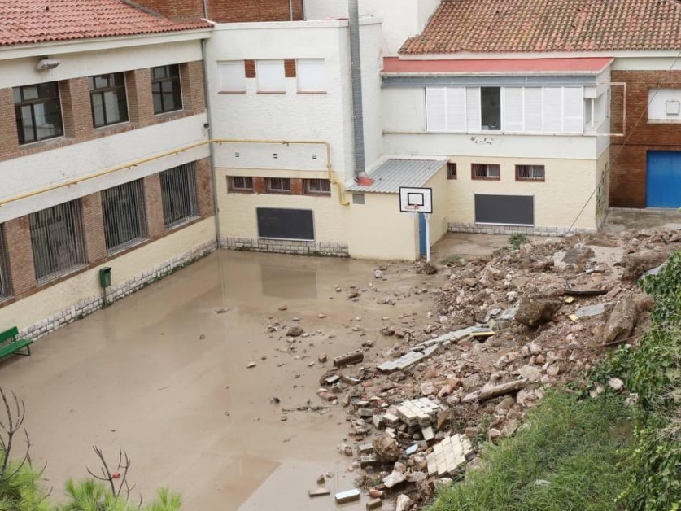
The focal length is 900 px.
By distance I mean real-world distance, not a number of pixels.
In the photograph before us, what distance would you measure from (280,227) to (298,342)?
7.13m

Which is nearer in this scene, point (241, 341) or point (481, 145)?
point (241, 341)

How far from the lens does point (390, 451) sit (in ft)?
41.3

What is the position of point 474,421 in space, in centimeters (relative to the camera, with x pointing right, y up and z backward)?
(191, -237, -1283)

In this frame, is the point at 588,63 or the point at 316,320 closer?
the point at 316,320

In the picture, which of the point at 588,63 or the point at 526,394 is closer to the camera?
the point at 526,394

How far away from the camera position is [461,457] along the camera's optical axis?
38.9 ft

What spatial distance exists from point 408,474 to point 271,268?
1149cm

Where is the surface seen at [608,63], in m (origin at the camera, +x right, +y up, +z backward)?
(7.08, 5.08, -23.55)

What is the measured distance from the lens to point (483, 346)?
50.9ft

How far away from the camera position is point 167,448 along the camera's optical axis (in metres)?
13.9

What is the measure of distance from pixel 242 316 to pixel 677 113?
13.4 m

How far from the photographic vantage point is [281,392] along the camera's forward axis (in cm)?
1555

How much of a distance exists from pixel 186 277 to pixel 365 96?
21.6ft

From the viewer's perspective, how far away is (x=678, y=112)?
24368 millimetres

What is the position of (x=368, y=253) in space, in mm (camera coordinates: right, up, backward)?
(711, 52, -23183)

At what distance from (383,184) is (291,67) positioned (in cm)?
381

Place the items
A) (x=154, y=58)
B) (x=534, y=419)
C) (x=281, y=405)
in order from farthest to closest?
(x=154, y=58), (x=281, y=405), (x=534, y=419)

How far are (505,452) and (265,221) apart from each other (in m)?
14.5

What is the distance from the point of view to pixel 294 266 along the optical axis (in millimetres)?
23065

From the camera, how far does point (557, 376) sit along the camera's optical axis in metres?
12.9

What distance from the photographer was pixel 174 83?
2346 centimetres

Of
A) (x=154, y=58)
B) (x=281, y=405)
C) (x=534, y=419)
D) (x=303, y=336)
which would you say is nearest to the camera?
(x=534, y=419)
